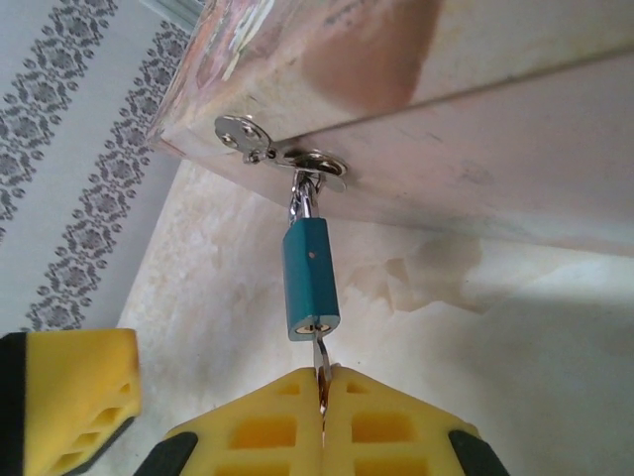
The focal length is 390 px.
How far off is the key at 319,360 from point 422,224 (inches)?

2.6 inches

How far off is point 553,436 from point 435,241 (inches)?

2.6 inches

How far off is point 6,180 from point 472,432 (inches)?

26.2 inches

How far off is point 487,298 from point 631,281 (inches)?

1.3 inches

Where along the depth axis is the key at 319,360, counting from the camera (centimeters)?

8.9 centimeters

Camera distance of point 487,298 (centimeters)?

11.1 centimeters

